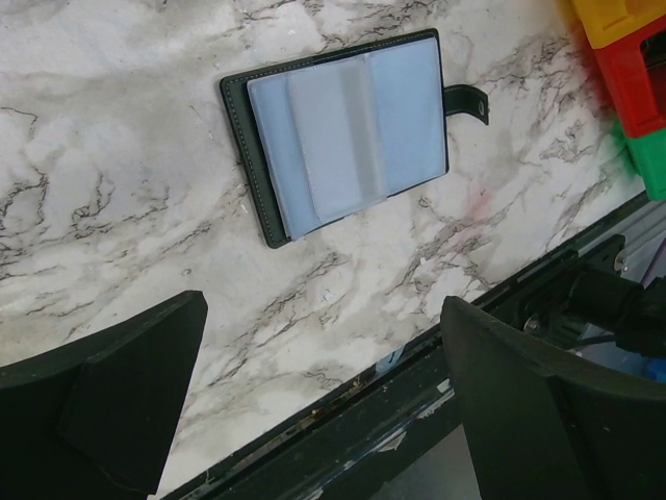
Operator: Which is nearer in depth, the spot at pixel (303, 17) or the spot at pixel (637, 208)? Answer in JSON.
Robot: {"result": "spot at pixel (303, 17)"}
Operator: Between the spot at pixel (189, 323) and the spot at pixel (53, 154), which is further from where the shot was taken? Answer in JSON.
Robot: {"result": "spot at pixel (53, 154)"}
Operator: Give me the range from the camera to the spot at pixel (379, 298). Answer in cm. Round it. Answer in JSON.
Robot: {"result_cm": 33}
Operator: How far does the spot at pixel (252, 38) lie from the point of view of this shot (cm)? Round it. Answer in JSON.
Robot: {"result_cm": 22}
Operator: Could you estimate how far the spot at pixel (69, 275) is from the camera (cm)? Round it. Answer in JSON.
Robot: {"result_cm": 21}
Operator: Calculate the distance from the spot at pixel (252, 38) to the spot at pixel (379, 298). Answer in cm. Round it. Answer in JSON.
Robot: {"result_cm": 21}
